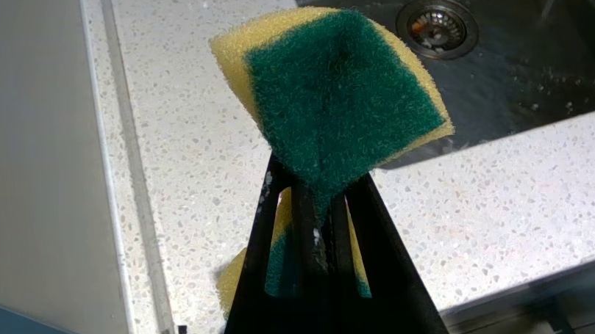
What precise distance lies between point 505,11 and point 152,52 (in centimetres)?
56.3

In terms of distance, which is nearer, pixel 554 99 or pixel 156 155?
pixel 156 155

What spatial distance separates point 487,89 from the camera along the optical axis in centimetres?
66.3

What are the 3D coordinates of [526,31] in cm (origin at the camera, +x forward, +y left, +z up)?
(70.4, -32.5, 19.4)

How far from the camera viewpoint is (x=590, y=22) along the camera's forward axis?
0.713 metres

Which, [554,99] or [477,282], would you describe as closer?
[477,282]

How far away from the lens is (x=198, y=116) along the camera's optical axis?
0.342m

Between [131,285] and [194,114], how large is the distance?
13.5 cm

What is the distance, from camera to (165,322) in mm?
269

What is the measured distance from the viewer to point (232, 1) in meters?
0.396

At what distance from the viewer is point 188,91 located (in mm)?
351

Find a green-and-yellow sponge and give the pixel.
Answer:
(336, 90)

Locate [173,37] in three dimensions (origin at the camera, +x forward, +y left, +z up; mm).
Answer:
(371, 98, 102)

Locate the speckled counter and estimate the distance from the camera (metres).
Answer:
(536, 193), 0.338 metres

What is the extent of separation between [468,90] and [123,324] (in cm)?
56.0

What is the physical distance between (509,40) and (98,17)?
0.582 metres

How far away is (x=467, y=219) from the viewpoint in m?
0.324

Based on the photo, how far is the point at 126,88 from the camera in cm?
34.3
